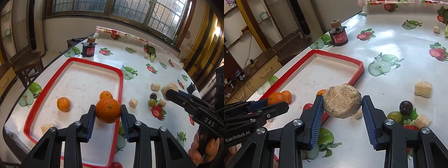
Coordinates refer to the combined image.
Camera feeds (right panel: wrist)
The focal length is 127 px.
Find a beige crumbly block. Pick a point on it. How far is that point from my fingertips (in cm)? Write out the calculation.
Where the fingertips would meet: pixel (343, 100), depth ≈ 12.9 cm
Beige crumbly block: pixel (342, 103), depth ≈ 11.2 cm
Forward = object depth - fingertip depth = 11.2 - 12.9 = -1.7 cm
Right of the fingertips ≈ -0.1 cm
Down from the fingertips ≈ -0.2 cm
Distance = √(forward² + right² + down²) = √((-1.7)² + (-0.1)² + (-0.2)²) = 1.7 cm
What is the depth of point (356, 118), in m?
0.223
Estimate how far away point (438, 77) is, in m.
0.233
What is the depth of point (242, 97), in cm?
131.2
